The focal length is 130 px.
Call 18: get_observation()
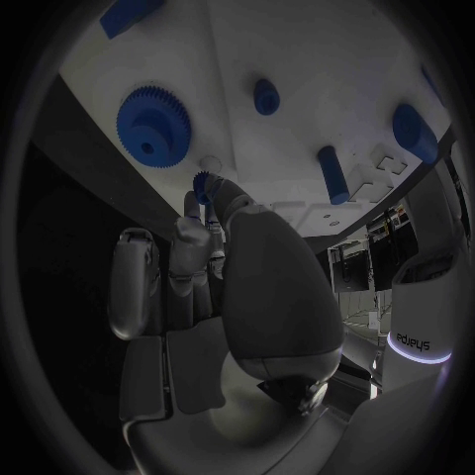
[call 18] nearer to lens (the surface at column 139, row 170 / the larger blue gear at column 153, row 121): The larger blue gear at column 153, row 121.
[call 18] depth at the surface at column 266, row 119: 3.0 inches.
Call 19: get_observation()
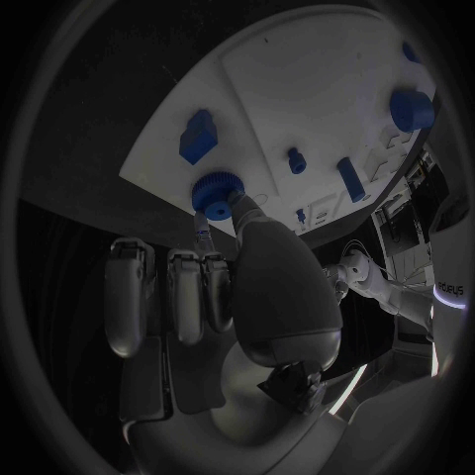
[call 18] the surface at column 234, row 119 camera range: 3.0 inches.
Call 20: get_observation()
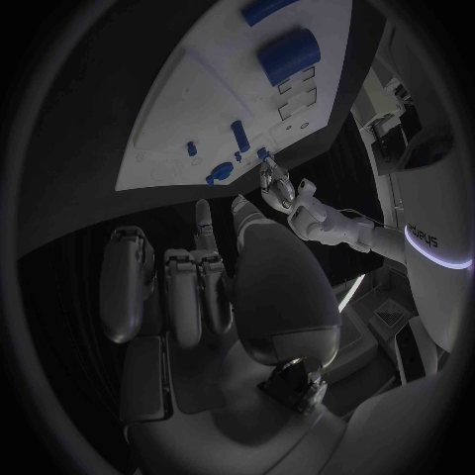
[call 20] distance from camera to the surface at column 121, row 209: 10.0 inches.
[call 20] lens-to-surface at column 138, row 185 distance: 8.4 inches.
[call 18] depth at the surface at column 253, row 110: 2.8 inches.
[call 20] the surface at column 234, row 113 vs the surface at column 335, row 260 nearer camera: The surface at column 234, row 113.
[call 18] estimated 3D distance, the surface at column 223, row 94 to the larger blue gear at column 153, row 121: 1.9 inches.
